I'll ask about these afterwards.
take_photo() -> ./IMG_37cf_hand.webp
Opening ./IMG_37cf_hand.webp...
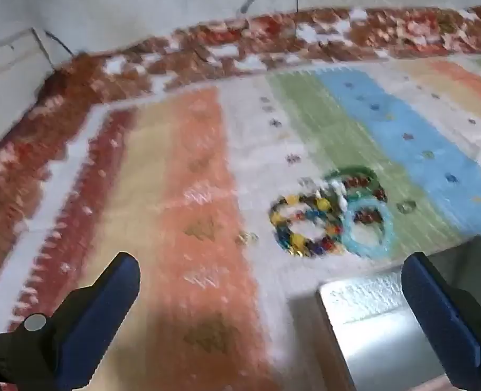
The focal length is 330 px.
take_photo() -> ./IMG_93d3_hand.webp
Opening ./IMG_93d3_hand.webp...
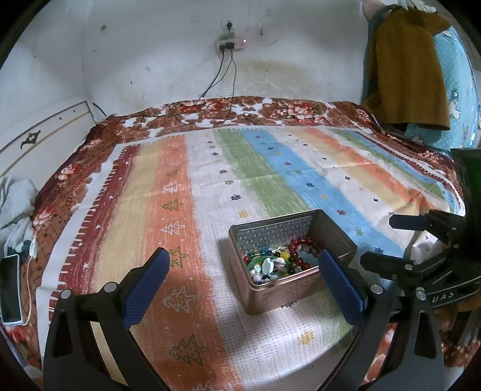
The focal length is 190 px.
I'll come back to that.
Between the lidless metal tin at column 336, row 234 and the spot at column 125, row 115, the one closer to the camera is the lidless metal tin at column 336, row 234.
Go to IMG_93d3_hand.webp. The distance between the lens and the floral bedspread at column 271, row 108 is 100 centimetres.
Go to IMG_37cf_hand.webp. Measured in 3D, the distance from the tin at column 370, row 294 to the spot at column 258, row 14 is 108 centimetres.
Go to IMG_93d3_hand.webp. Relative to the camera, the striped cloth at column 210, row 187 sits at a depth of 42 centimetres.
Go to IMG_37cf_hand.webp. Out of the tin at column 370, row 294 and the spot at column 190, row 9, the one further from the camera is the spot at column 190, row 9.
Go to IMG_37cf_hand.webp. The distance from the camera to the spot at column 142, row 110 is 68 centimetres.
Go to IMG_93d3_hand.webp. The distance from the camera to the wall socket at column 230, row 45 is 80 centimetres.
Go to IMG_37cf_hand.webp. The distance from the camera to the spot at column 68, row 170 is 52 centimetres.
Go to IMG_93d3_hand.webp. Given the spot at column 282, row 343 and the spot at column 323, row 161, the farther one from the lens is the spot at column 323, row 161.
